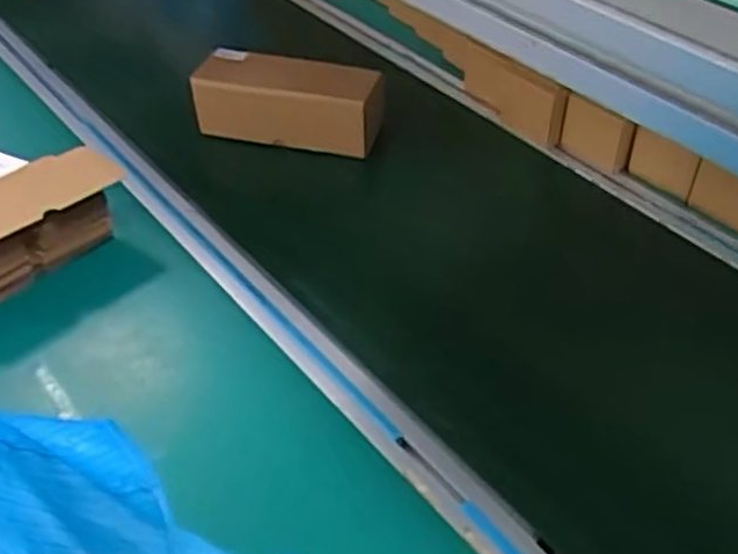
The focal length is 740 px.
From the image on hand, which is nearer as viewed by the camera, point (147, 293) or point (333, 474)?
point (333, 474)

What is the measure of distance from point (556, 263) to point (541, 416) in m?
0.216

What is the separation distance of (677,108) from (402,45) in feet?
3.083

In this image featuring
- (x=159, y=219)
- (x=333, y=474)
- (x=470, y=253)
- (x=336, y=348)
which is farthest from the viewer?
(x=470, y=253)

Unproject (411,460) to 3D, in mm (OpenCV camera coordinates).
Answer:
(37, 155, 626)

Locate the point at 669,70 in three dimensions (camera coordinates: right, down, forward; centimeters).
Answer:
(12.5, -8.6, 29.7)

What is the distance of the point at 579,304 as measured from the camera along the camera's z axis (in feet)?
2.891

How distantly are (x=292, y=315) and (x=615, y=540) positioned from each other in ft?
1.788

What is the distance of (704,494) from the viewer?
2.916ft

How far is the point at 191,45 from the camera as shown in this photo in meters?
1.812

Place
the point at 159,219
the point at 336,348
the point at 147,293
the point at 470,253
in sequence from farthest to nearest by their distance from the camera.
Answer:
the point at 470,253 > the point at 159,219 > the point at 147,293 > the point at 336,348

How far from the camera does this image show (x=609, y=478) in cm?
94.6

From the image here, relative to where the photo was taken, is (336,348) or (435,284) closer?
(336,348)

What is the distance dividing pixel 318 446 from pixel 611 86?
42.4 centimetres

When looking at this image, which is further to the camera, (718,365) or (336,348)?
(718,365)

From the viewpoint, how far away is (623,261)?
2.789 ft

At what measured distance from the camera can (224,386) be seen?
2.340 feet

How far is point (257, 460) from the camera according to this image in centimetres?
66.3

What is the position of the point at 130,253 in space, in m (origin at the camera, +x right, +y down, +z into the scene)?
(-0.252, -0.025, 0.835)

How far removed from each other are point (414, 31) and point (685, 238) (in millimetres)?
582

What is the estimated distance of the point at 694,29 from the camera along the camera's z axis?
0.286 metres

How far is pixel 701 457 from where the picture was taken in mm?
876

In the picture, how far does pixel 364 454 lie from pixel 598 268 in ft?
1.319
